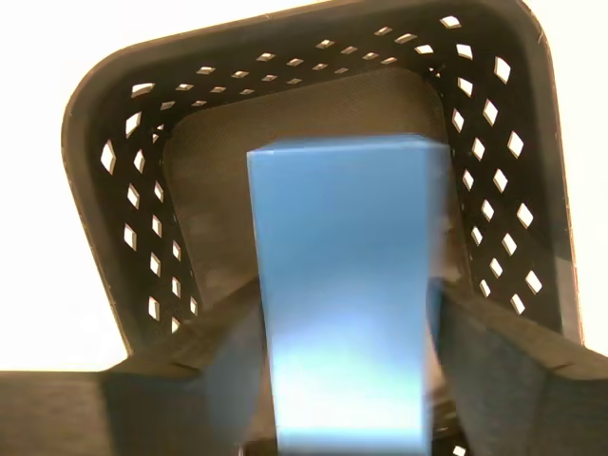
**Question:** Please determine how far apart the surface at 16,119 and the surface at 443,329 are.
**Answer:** Around 17.4 cm, point to point.

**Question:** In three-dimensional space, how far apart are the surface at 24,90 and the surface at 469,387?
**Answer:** Estimated: 18.4 cm.

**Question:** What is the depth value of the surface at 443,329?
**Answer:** 9.3 cm, roughly.

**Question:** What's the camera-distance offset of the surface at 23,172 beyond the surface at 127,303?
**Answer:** By about 4.4 cm.

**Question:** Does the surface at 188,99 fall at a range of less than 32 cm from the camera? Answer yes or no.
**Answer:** yes

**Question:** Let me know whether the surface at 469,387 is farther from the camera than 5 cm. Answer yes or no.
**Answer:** yes

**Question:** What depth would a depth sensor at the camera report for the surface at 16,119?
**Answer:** Approximately 14.7 cm.

